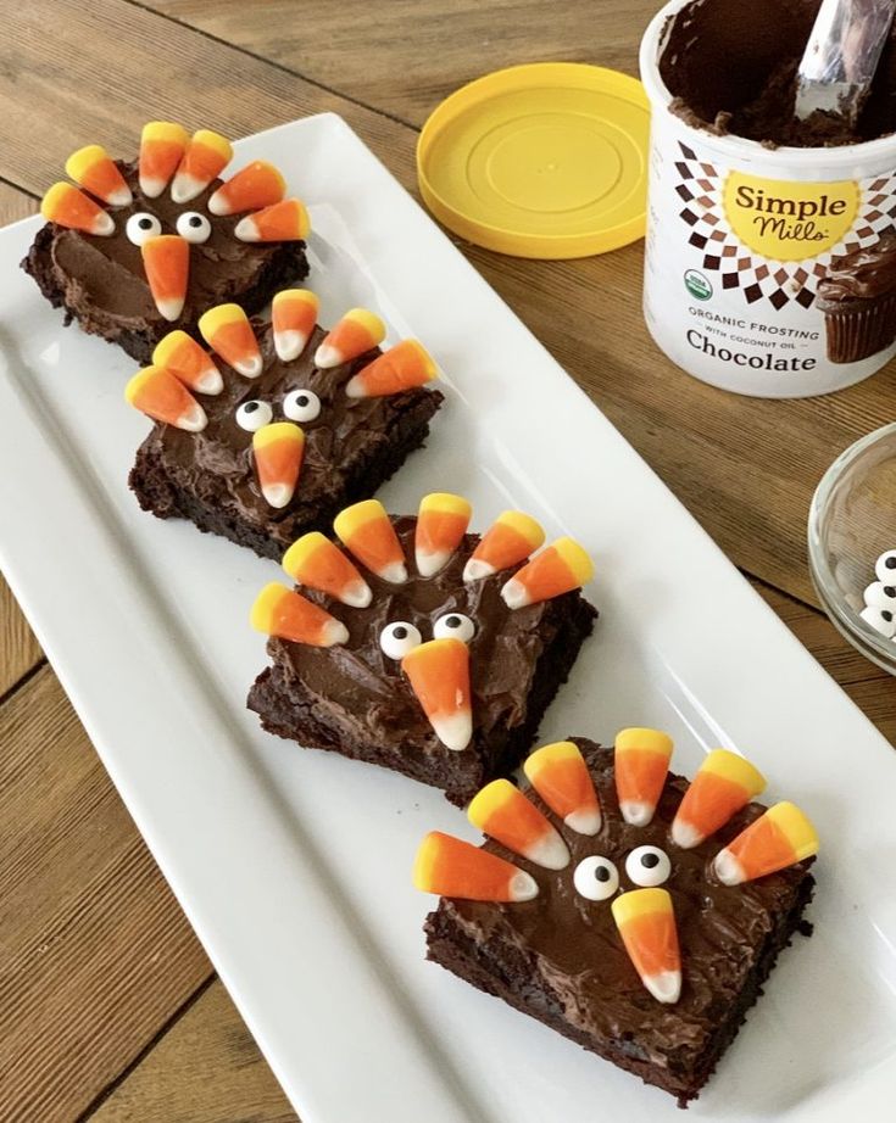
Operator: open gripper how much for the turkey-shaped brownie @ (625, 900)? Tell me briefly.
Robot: About 6.7 centimeters, judging by the image.
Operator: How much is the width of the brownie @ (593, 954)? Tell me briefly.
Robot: The brownie @ (593, 954): about 6.5 centimeters.
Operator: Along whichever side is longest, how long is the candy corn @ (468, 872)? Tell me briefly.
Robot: About 2.2 centimeters.
